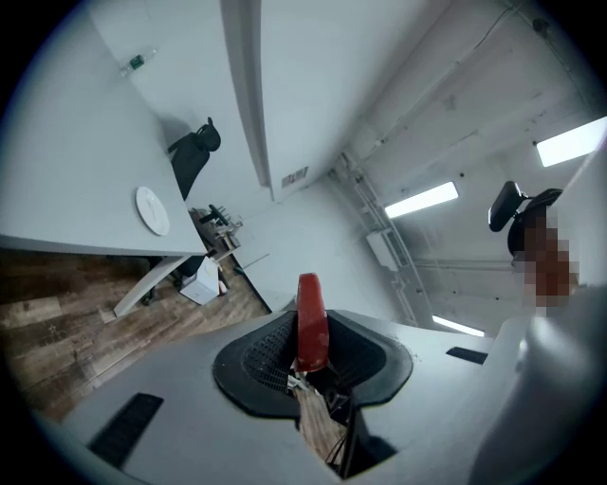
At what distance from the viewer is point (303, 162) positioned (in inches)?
83.92

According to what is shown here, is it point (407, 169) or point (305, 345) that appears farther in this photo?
point (407, 169)

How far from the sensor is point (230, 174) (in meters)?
1.61

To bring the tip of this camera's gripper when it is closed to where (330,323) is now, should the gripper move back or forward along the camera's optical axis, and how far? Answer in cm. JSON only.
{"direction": "back", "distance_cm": 2.1}

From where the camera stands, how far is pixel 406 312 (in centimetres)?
299.7

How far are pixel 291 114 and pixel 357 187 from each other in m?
2.08

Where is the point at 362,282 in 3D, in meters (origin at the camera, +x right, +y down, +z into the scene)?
(1.354, 1.021, 3.269)

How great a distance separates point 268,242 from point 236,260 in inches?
31.05

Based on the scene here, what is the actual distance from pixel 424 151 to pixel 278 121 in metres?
1.89

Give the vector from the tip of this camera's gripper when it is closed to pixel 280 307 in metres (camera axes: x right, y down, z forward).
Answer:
(-0.581, 1.401, 2.819)

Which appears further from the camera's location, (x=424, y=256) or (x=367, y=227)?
(x=367, y=227)

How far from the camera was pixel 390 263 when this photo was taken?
9.321ft

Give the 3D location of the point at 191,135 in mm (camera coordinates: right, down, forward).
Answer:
(-642, -584, 562)

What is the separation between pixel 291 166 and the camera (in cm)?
202.5

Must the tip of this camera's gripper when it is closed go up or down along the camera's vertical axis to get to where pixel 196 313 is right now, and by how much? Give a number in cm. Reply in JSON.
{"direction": "down", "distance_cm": 64.1}

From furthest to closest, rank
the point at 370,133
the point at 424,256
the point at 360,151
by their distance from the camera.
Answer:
the point at 424,256, the point at 360,151, the point at 370,133

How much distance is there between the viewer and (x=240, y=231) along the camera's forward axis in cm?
282.9

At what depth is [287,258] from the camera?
303.7cm

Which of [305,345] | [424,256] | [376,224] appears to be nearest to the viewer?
[305,345]

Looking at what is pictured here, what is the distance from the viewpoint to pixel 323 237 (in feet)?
10.46

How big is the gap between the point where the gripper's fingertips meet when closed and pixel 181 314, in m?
1.44

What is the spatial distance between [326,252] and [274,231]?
123.3 centimetres

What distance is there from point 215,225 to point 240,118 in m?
1.57

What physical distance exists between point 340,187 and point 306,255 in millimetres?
1808

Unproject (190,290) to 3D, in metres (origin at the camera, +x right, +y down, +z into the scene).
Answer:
(-1.052, 0.451, 1.053)

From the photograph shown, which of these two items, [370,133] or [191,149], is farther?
[370,133]

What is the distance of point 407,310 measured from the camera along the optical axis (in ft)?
9.63
